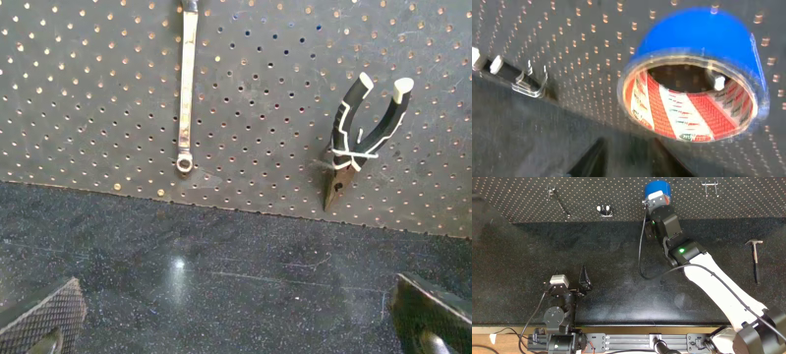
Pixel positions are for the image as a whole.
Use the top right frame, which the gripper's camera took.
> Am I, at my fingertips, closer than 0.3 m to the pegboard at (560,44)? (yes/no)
yes
